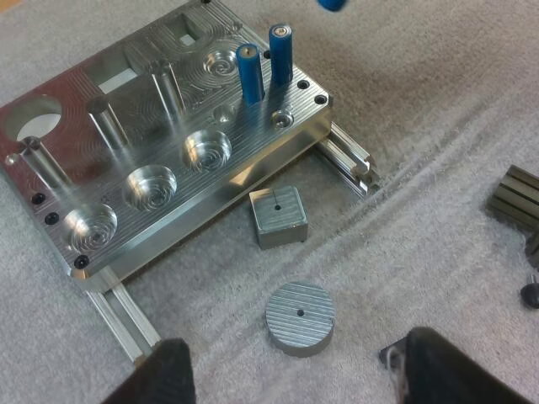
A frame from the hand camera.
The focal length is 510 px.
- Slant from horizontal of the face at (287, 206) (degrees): 2
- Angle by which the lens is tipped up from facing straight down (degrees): 30
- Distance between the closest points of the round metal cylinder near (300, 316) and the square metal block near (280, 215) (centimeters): 4.3
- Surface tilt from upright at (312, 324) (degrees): 89
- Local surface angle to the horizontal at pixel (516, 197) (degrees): 16
